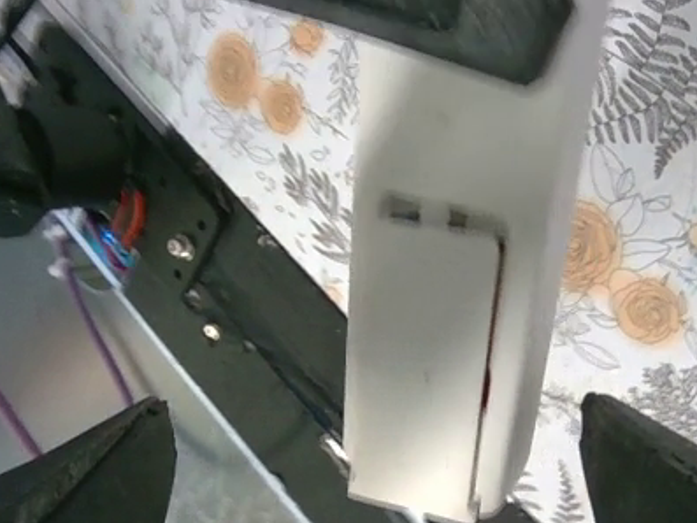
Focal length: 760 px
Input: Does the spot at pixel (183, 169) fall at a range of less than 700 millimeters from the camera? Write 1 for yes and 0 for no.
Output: 1
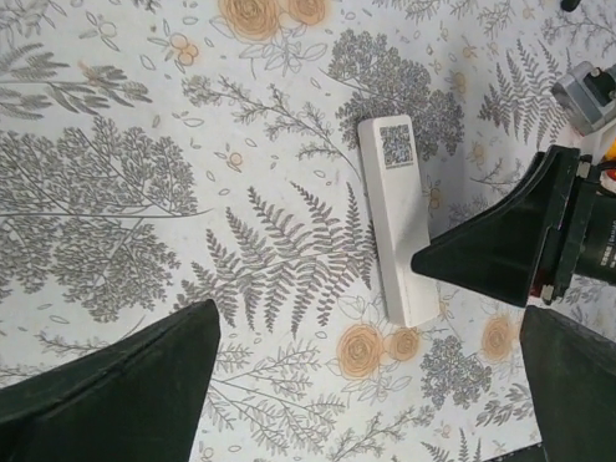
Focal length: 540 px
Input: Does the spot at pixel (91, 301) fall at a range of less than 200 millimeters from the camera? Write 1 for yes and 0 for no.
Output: 0
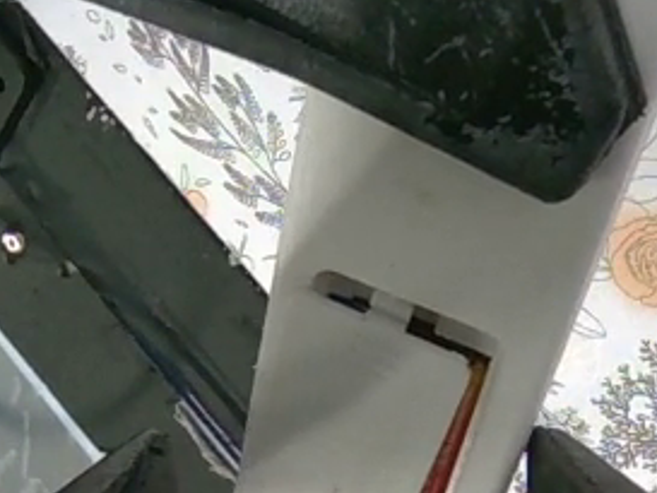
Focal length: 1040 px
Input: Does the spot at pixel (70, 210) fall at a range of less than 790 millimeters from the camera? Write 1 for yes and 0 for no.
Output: 1
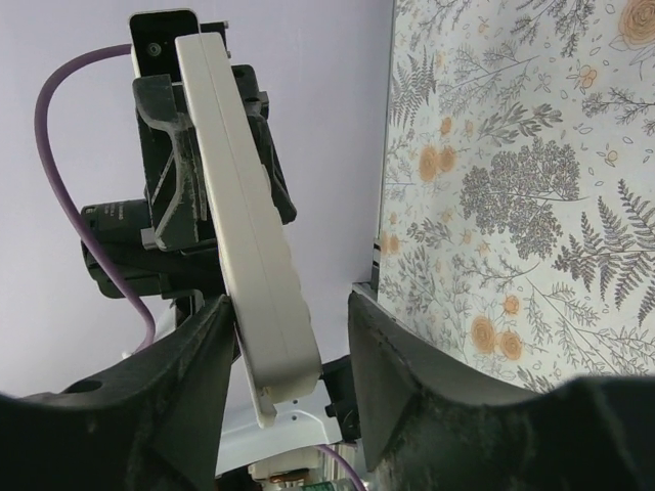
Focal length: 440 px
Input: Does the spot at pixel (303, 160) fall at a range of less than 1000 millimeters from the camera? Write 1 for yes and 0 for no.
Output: 1
